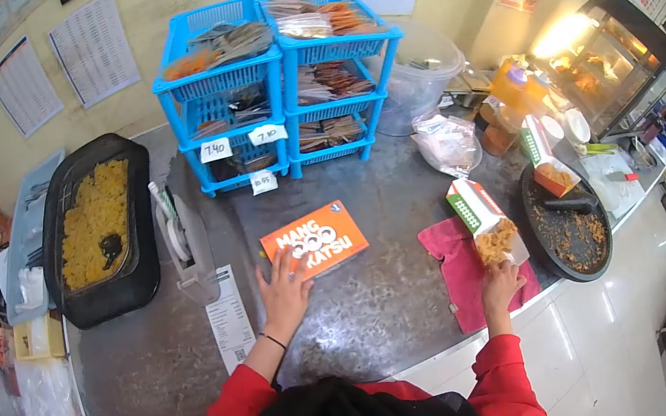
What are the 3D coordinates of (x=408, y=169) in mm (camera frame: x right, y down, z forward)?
(183, -94, 688)

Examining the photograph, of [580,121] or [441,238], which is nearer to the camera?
[441,238]

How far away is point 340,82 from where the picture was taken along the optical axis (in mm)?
543

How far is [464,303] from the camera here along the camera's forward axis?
0.530 m

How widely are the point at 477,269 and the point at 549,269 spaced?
22.6cm

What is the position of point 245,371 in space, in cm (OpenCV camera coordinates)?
(-14.1, 24.4, 37.7)

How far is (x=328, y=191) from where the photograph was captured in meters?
0.640

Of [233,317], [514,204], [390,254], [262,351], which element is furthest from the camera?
[514,204]

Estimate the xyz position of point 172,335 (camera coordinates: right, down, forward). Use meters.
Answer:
(-0.329, 0.244, 0.475)

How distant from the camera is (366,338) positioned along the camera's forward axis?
0.502 m

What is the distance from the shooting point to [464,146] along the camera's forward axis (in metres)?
0.665

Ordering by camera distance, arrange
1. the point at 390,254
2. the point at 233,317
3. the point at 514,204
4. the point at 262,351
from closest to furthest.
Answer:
the point at 262,351, the point at 233,317, the point at 390,254, the point at 514,204

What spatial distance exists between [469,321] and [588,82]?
96.2 centimetres

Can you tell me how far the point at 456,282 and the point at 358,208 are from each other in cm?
26.4

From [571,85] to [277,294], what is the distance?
1.169 metres

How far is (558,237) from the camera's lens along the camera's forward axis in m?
0.563

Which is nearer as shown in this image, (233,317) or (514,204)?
(233,317)

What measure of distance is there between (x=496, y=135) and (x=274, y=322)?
2.466ft

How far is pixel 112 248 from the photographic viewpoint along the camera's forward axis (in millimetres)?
494

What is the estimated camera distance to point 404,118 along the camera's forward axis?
698 mm

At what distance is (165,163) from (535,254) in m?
0.973

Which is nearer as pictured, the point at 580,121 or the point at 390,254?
the point at 390,254

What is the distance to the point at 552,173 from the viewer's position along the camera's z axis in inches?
24.11
